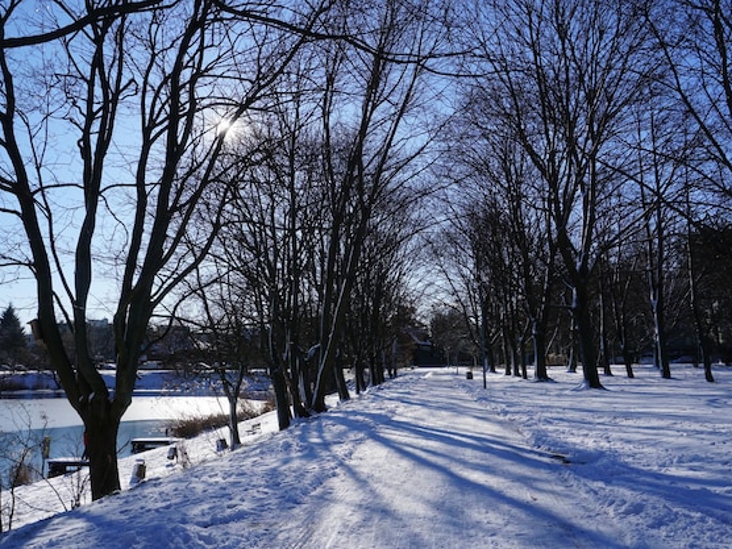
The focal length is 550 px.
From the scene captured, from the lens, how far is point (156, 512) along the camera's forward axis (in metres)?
4.77

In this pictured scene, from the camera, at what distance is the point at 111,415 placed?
7904mm

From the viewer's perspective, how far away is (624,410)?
1132 cm

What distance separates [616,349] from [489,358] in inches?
890

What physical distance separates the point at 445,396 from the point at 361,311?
30.5ft

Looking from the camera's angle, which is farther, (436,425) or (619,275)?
(619,275)

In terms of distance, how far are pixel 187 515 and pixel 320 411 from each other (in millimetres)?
10691

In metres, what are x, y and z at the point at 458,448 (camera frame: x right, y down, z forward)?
(1.32, 2.48, 7.90)

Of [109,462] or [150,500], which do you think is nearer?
[150,500]

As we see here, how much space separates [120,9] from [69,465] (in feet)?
86.2

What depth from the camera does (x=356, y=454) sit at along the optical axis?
761 centimetres

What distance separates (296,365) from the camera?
1599 centimetres

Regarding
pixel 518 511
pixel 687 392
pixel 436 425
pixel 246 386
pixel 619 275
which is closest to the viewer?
pixel 518 511

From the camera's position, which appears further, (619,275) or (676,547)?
(619,275)

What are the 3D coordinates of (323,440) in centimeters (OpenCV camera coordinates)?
(-70, 270, 903)

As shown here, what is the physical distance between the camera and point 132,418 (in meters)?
45.4

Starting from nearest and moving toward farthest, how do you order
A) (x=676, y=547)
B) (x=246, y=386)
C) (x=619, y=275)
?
1. (x=676, y=547)
2. (x=619, y=275)
3. (x=246, y=386)

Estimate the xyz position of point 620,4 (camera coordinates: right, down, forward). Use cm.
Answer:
(673, -713, 1462)

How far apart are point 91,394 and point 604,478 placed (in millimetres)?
6729

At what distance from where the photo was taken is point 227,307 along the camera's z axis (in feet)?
68.4

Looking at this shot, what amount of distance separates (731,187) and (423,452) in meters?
13.5

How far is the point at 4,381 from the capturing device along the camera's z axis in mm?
8874

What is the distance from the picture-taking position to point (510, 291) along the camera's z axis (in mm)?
29871
